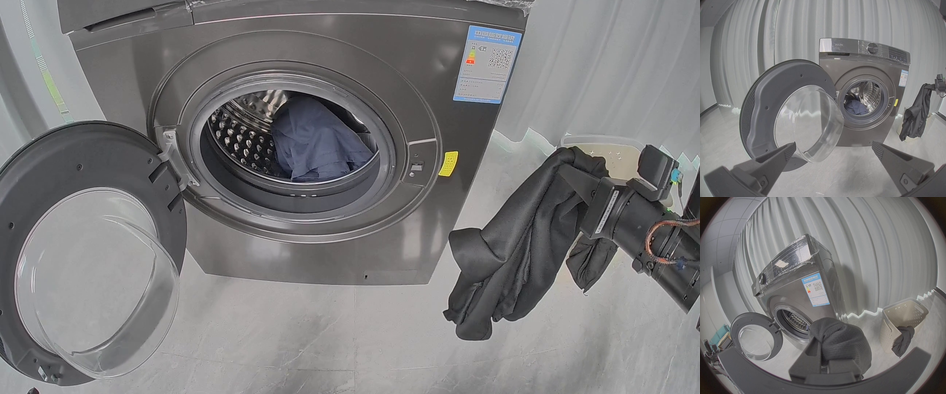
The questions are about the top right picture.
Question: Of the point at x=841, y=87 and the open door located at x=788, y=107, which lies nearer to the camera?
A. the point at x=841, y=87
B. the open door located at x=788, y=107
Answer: B

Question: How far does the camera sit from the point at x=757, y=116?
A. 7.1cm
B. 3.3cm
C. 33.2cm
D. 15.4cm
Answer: D

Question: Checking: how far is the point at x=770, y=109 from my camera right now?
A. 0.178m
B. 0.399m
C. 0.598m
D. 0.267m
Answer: A

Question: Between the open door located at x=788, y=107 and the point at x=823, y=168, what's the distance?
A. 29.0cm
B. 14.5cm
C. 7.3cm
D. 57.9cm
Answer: D

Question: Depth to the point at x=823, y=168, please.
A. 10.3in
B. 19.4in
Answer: B

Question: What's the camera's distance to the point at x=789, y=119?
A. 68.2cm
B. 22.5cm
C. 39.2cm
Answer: B

